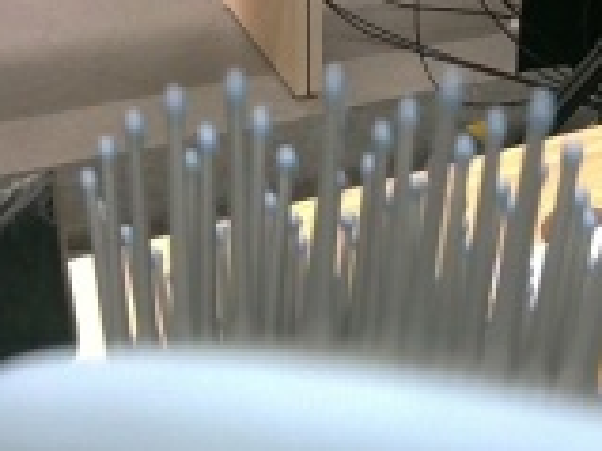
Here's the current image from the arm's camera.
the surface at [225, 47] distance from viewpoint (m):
2.04
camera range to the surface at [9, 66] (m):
1.97
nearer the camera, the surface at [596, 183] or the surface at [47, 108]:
surface at [596, 183]
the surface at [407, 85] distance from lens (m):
1.80
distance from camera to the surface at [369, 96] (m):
1.77
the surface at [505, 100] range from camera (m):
1.66
